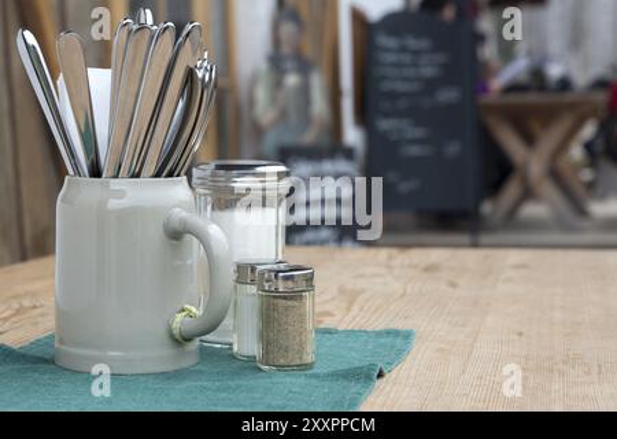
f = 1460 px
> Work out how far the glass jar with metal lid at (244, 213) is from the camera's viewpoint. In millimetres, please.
1094 mm
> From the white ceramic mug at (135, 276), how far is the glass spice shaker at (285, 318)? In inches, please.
4.2 in
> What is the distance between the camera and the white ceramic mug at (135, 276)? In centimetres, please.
99.9 cm
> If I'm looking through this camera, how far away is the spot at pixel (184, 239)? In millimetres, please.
1023 mm
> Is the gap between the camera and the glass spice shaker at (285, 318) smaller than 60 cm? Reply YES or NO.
NO
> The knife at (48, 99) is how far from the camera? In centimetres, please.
101.4 cm
